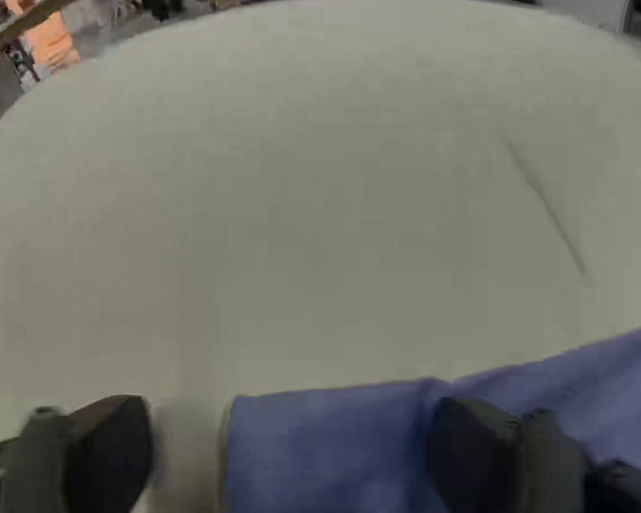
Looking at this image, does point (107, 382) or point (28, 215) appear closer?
point (107, 382)

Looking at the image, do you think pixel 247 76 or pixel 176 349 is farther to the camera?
pixel 247 76

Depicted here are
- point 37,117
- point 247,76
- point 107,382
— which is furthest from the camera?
point 37,117

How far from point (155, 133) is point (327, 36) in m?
0.194

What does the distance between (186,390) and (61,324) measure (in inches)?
3.11

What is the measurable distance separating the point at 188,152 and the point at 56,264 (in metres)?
0.104

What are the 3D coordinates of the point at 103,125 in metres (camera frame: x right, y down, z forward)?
(-0.186, -0.115, 0.224)

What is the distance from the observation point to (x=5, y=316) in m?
0.122

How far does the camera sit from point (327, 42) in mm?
261

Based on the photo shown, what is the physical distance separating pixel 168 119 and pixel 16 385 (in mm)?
201

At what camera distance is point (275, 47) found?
26.4 centimetres

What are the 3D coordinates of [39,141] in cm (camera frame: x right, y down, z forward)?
(-30.3, -12.7, 24.6)

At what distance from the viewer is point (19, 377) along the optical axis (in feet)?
0.332

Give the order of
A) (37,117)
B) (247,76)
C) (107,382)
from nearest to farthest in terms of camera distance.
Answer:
(107,382), (247,76), (37,117)

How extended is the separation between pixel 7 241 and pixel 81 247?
94 millimetres

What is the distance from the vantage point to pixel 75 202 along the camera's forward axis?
6.63 inches

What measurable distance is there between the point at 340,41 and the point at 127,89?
8.66 inches

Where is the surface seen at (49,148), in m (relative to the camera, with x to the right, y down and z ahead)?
(-0.258, -0.105, 0.226)

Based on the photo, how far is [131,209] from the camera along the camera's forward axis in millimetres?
157

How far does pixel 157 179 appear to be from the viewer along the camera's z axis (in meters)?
0.168

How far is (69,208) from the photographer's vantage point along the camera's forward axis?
0.545ft

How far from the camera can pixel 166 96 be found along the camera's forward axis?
0.771ft
